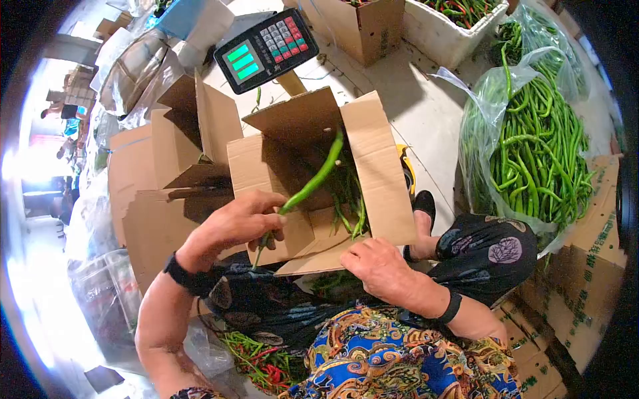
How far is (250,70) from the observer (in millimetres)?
405

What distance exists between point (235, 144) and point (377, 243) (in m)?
0.359

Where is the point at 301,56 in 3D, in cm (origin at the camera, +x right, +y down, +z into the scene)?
(-4.4, -34.9, 39.4)

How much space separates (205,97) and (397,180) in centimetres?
63.6

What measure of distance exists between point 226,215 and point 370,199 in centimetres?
24.6

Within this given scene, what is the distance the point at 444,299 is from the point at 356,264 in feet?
0.486

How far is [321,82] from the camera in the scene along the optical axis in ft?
2.232

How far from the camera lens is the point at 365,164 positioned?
36.1 centimetres

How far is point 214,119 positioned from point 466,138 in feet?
2.506

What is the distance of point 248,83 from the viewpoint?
0.429 m

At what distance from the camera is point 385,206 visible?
0.343 m

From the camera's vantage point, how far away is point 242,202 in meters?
0.243

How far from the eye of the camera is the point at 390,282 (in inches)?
10.20

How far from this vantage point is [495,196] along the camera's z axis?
0.319m

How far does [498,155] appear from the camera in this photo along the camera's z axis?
1.065ft

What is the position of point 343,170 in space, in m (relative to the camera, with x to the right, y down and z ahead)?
(0.064, -0.090, 0.567)

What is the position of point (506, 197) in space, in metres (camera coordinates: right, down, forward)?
(0.408, -0.011, 0.308)

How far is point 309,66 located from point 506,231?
2.728ft
